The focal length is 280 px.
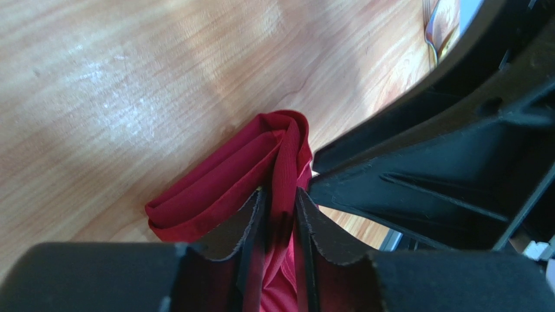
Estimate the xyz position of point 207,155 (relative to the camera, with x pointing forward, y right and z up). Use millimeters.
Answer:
(142, -38, 2)

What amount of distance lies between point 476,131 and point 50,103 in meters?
0.15

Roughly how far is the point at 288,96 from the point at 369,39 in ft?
0.36

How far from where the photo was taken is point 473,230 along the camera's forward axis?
12.4 cm

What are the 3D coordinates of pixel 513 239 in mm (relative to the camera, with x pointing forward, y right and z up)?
(118, 98, -34)

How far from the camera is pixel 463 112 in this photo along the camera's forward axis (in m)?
0.10

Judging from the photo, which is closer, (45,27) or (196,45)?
(45,27)

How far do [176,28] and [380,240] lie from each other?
320 mm

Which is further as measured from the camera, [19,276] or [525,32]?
[525,32]

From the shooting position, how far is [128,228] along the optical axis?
120 mm

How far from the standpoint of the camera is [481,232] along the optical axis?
0.12 meters

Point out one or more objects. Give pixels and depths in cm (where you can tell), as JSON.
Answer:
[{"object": "gold utensil", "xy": [444, 44]}, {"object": "napkin", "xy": [215, 185], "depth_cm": 13.7}]

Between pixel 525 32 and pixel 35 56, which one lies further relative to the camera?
pixel 525 32

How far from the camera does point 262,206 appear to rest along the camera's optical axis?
11.5cm

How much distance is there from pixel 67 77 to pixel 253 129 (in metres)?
0.08

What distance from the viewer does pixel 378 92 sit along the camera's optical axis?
26.4cm

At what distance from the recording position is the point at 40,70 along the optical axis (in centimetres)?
9.0

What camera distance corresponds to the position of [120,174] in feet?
0.37
